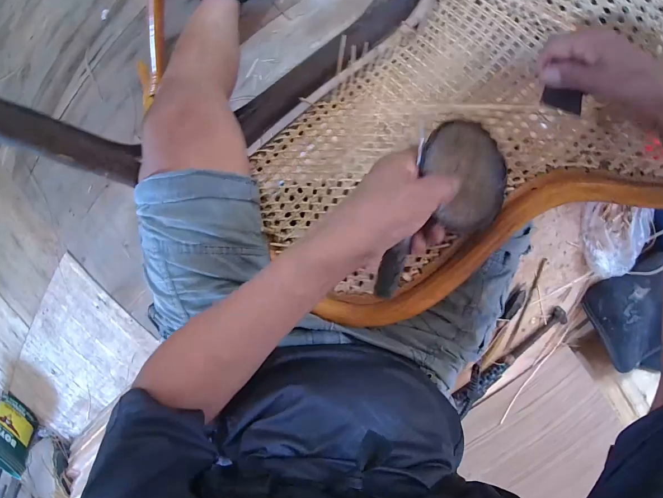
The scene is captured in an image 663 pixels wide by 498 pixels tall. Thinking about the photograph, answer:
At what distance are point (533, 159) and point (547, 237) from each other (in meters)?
0.203

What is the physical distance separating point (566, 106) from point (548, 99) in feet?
0.054

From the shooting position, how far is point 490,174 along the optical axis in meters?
0.285

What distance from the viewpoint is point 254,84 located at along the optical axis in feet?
1.991

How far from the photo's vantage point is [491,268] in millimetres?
339

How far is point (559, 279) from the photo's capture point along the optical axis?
0.485 m

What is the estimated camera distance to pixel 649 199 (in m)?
0.249

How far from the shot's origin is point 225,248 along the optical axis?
341mm

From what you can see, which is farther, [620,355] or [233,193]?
[620,355]

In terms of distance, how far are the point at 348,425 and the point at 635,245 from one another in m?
0.531

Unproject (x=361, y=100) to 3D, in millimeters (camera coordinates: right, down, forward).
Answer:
(32, -172, 370)

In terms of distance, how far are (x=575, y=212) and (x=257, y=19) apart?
654 millimetres

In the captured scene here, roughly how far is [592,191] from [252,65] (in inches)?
23.70

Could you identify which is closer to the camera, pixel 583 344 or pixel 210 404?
pixel 210 404

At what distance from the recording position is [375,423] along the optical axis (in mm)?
254

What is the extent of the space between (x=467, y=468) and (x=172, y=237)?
640 mm

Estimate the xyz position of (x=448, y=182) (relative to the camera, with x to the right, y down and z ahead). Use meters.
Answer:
(0.090, -0.052, 0.251)

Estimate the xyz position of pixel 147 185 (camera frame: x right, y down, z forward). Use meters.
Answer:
(-0.196, -0.069, 0.324)

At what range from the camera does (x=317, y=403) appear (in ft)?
0.845

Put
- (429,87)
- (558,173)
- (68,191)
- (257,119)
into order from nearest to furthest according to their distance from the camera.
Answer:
(558,173), (429,87), (257,119), (68,191)

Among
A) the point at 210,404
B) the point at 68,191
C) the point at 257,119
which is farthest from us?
the point at 68,191

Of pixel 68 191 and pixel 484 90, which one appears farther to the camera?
pixel 68 191

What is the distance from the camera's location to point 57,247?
70.5cm
